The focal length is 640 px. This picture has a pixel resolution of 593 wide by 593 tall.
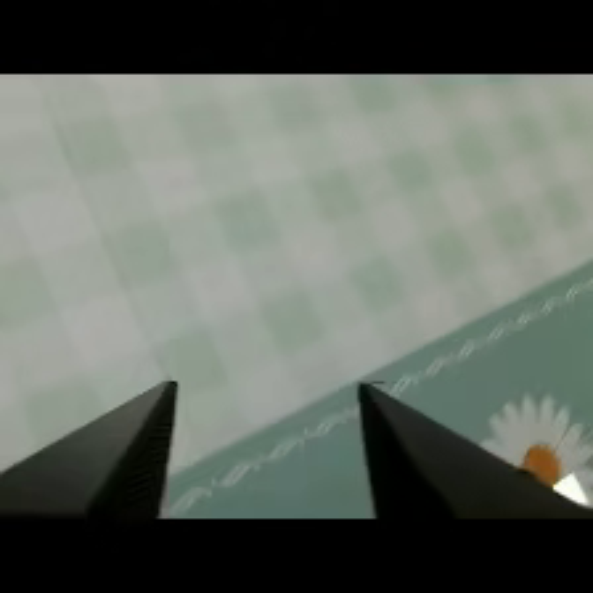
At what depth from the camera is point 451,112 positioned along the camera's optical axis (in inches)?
20.98

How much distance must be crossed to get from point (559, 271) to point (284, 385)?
28.3cm

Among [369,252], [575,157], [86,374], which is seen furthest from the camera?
[575,157]

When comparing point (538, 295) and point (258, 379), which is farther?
point (538, 295)

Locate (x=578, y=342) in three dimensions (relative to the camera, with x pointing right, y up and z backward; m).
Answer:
(0.251, -0.030, -0.529)

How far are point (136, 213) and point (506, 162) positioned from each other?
33.1cm

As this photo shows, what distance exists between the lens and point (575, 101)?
613mm

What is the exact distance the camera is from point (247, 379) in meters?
0.396

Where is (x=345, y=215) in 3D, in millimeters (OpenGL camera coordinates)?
(50, 65, -456)

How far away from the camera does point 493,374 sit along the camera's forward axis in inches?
18.98

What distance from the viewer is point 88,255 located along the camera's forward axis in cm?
36.9

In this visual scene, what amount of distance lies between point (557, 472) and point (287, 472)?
22.9cm

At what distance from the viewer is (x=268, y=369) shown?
40.3 cm

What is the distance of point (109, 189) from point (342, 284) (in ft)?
0.547

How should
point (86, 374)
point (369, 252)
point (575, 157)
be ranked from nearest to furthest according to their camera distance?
point (86, 374), point (369, 252), point (575, 157)

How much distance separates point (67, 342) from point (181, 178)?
0.418ft

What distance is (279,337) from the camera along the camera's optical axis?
41.1 centimetres

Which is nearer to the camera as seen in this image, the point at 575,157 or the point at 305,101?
the point at 305,101

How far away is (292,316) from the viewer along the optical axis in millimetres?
419

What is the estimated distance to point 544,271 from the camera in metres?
0.532

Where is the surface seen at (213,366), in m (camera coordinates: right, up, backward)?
(-0.038, -0.037, -0.388)

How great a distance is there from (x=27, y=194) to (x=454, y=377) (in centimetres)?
31.2

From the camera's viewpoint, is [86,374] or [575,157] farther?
[575,157]
